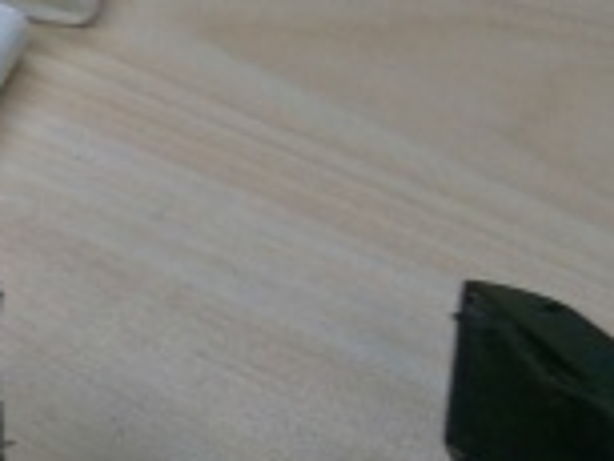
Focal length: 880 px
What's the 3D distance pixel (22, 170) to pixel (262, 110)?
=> About 0.043 metres.
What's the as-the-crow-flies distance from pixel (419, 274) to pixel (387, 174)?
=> About 0.020 metres.
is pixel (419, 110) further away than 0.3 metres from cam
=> No.
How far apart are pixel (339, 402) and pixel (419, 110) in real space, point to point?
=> About 0.059 metres.
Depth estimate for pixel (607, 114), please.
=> About 0.164 metres.
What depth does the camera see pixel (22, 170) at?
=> About 0.143 metres.
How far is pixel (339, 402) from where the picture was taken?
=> About 0.126 metres.
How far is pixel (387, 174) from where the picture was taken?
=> About 0.151 metres.
